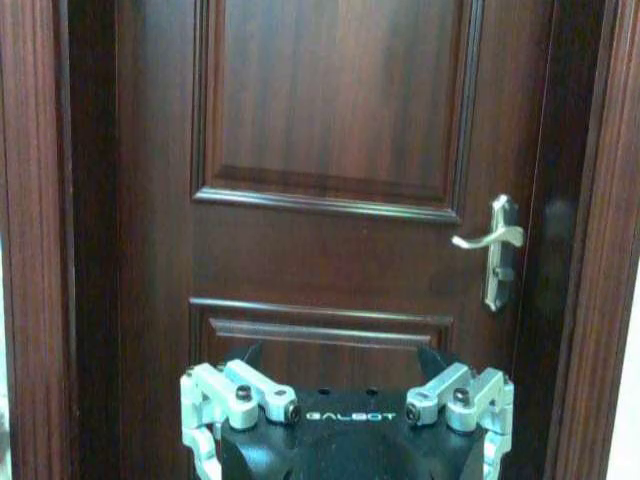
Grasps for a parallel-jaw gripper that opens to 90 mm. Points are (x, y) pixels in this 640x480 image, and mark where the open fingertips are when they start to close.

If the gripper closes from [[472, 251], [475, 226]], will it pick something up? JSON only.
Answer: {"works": true}

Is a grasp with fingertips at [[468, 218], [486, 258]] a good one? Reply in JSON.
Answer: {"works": true}

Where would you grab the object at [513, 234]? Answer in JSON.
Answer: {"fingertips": [[479, 223], [479, 250]]}

